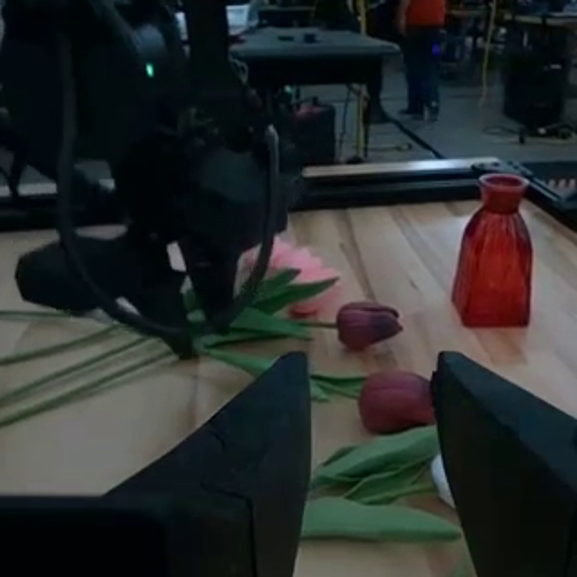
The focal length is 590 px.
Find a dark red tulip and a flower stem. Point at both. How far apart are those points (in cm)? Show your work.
Dark red tulip: pixel (366, 319), depth ~ 41.5 cm
Flower stem: pixel (93, 337), depth ~ 45.0 cm
Gap across the image ~ 20.7 cm
Depth gap = 45.0 - 41.5 = 3.5 cm
Distance = sqrt(gap across the image**2 + depth gap**2) = sqrt(20.7**2 + 3.5**2) = 21.0 cm
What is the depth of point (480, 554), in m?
0.09
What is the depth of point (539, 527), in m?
0.07
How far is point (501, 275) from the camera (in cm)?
44.3
